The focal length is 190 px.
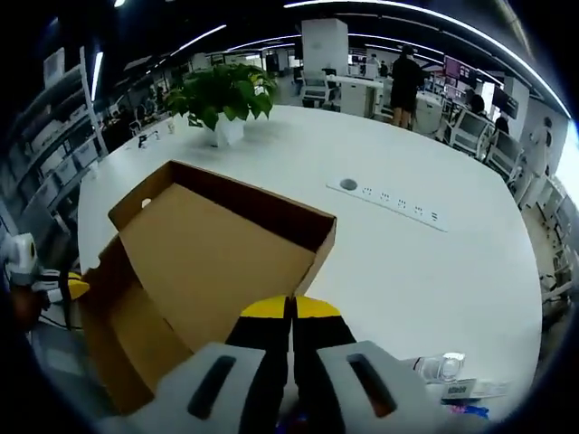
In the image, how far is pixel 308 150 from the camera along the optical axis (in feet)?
1.79

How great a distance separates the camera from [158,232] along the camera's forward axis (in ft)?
0.70

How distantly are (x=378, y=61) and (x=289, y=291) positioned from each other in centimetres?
620.3

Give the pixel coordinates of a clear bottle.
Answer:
[441,366]

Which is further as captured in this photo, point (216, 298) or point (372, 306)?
point (372, 306)

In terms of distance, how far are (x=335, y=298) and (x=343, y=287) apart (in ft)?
0.07

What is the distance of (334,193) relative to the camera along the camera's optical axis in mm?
399

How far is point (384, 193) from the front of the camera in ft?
1.29

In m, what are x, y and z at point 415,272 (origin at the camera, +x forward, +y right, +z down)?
(0.251, 0.204, 0.096)

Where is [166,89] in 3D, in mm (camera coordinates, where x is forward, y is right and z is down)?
(4144, -3933, -3954)

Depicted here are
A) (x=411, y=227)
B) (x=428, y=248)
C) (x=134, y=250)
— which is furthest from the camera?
(x=411, y=227)

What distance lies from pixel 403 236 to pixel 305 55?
562.8 centimetres

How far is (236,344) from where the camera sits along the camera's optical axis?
62 mm

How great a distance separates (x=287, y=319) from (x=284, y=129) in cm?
70.7

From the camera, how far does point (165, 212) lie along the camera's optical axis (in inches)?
9.35

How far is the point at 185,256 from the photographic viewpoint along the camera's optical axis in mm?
185

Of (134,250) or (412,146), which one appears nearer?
(134,250)

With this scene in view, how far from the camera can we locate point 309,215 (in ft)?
0.55

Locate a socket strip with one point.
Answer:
(389, 201)
